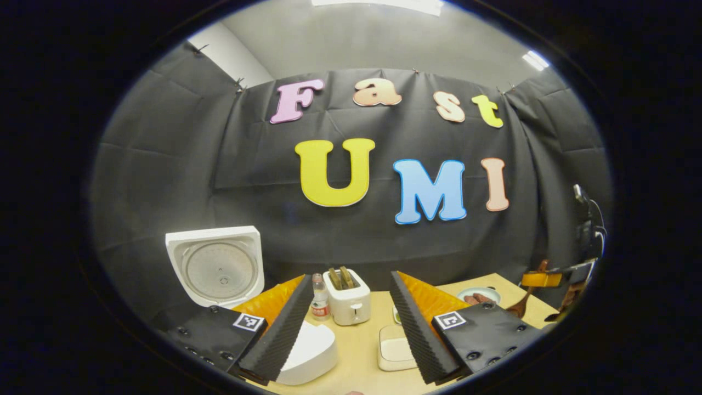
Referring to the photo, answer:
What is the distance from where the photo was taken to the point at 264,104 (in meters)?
0.791

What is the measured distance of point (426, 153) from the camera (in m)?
0.747

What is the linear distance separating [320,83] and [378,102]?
372 millimetres

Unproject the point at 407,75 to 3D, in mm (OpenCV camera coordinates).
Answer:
(348, -858, 758)

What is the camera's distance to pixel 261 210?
0.775 m

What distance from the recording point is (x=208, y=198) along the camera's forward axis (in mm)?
723

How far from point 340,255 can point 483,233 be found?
2.499 ft

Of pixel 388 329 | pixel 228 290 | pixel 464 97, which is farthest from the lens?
pixel 464 97

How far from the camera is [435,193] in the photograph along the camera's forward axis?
29.27 inches

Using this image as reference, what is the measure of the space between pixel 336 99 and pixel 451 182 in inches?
29.76

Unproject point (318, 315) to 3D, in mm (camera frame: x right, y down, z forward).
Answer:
(-122, 506, 536)

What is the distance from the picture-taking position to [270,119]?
78.8 cm

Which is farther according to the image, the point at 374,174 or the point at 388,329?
the point at 374,174

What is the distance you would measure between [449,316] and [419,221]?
29.11 inches

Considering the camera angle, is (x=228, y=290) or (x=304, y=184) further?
(x=304, y=184)

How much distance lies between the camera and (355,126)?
770mm

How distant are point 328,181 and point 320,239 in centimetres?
30.2

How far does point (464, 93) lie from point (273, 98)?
1.183 meters

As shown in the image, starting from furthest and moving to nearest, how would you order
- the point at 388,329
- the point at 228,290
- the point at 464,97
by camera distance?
the point at 464,97 > the point at 388,329 > the point at 228,290

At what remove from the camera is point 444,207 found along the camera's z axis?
0.740 meters

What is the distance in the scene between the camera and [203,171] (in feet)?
2.239

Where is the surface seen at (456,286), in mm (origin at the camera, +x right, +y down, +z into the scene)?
(552, 502, 686)
